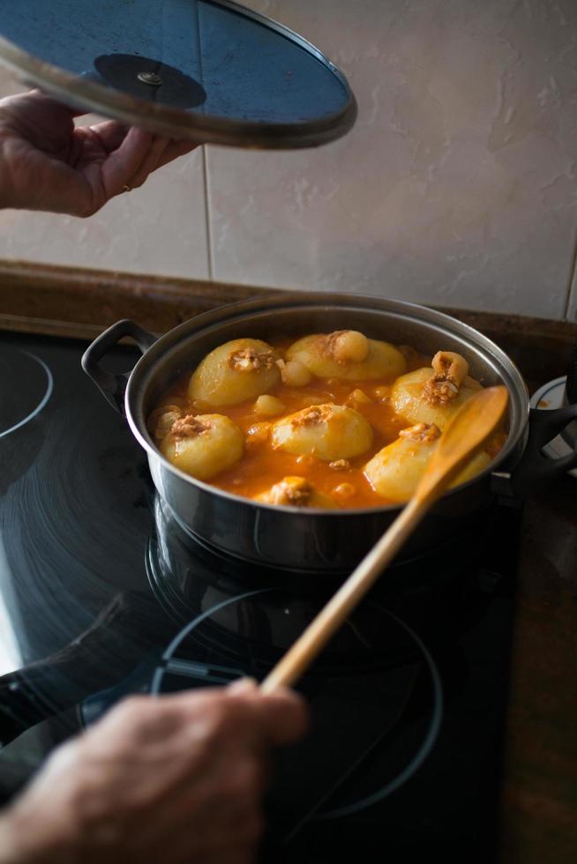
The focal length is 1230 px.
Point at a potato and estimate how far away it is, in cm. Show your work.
Location: (412, 464)
Edges: (364, 472), (486, 453)
Apparent size = sqrt((486 - 364)^2 + (472 - 453)^2) = 123 px
Real size: about 7.7 cm
Distance from the camera = focal length * real size / apparent size = 1230 * 7.7 / 123 = 77.0 cm
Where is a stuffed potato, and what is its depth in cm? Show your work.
Location: (348, 356)
Edges: (288, 350), (406, 362)
Apparent size = sqrt((406 - 288)^2 + (362 - 350)^2) = 119 px
Real size: about 8.3 cm
Distance from the camera = focal length * real size / apparent size = 1230 * 8.3 / 119 = 85.8 cm
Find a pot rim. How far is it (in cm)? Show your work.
Location: (329, 305)
Edges: (128, 383), (523, 379)
Apparent size = sqrt((523 - 128)^2 + (383 - 379)^2) = 395 px
Real size: about 27.6 cm
Distance from the camera = focal length * real size / apparent size = 1230 * 27.6 / 395 = 85.9 cm
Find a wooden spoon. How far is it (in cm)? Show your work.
Location: (398, 532)
Edges: (271, 690), (504, 389)
Apparent size = sqrt((504 - 271)^2 + (690 - 389)^2) = 381 px
Real size: about 21.1 cm
Distance from the camera = focal length * real size / apparent size = 1230 * 21.1 / 381 = 68.1 cm
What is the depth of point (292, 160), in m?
0.904
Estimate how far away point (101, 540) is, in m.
0.803
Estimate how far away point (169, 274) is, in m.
1.002
